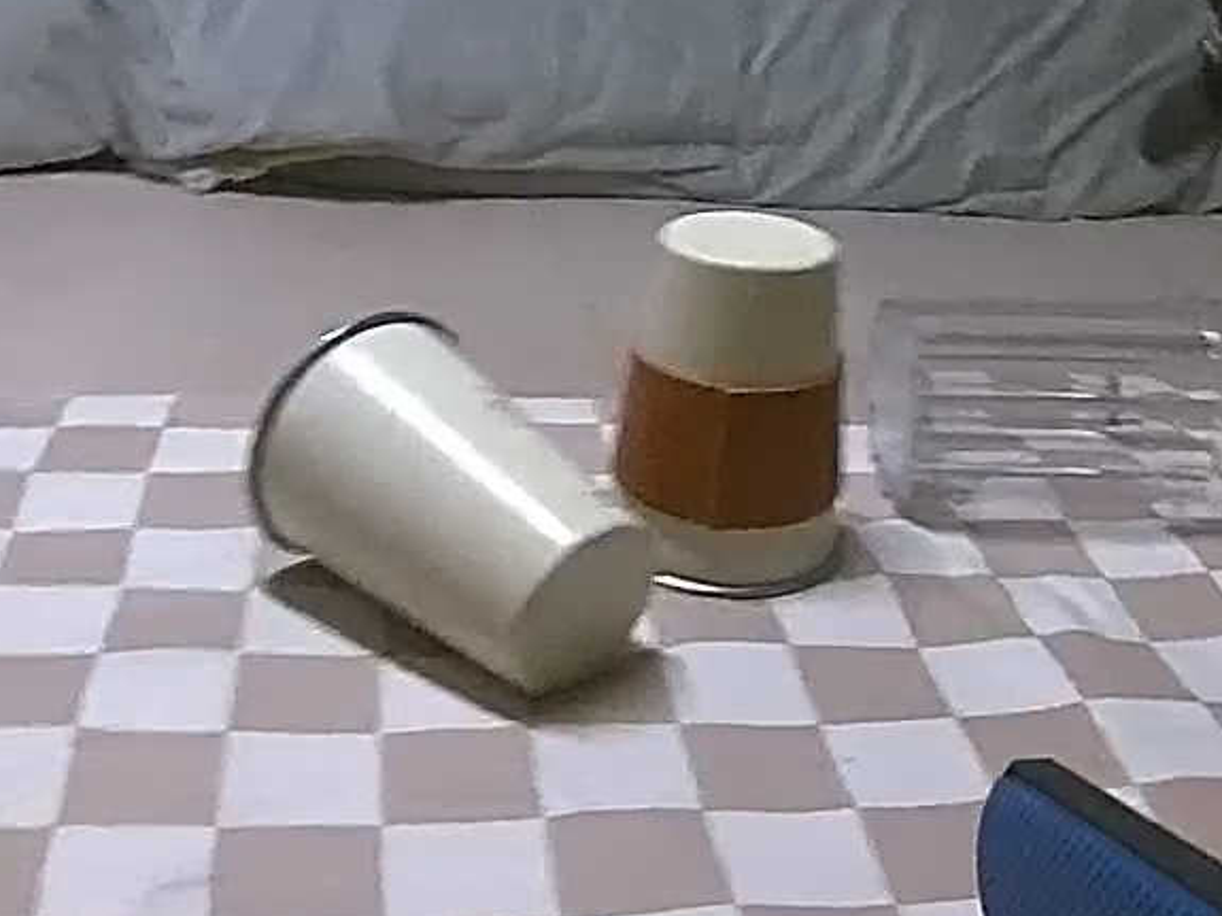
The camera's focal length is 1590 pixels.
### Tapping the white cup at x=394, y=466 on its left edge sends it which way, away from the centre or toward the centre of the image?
Toward the centre

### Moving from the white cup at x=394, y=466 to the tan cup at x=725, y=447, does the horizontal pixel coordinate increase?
Yes

